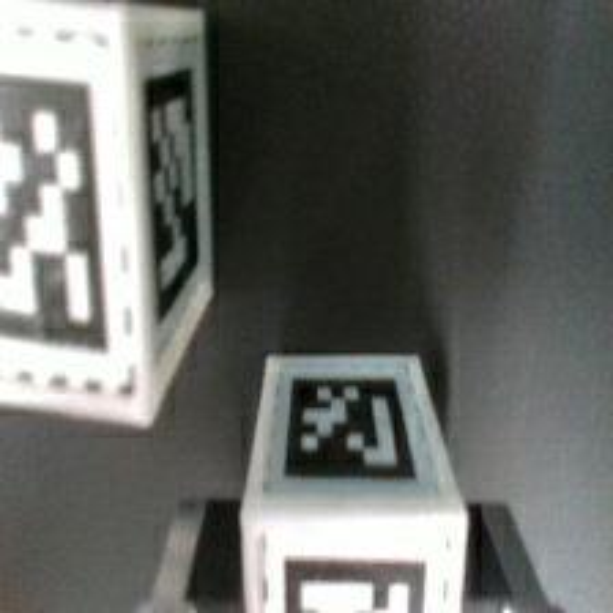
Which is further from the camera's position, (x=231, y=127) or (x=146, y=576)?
(x=146, y=576)

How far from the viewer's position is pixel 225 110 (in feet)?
0.267

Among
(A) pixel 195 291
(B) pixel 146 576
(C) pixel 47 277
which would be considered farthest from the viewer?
(B) pixel 146 576

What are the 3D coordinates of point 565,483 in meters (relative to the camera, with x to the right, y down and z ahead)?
(0.054, 0.022, 0.092)

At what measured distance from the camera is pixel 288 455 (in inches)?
2.53

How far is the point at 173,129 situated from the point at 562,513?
0.294ft

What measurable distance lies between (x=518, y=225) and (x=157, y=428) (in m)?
0.078

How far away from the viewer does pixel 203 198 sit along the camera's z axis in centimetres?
8.1

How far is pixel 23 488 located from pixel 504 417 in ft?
0.352

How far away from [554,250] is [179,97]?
0.230 feet

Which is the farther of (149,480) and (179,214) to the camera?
(149,480)

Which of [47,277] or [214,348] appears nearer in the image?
[47,277]

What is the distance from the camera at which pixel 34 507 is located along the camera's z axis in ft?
0.329

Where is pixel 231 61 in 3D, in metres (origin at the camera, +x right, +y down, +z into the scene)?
(-0.015, -0.025, 0.080)

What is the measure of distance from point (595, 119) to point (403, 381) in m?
0.044

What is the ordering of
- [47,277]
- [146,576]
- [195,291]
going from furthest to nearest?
[146,576] > [195,291] > [47,277]

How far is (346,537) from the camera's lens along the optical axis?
57 millimetres

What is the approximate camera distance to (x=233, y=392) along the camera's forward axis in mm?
92

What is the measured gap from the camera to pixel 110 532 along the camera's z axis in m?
0.101

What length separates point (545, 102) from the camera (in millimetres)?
78

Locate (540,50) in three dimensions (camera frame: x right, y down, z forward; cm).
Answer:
(4.1, -2.5, 7.7)

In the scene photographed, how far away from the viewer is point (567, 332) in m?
0.086
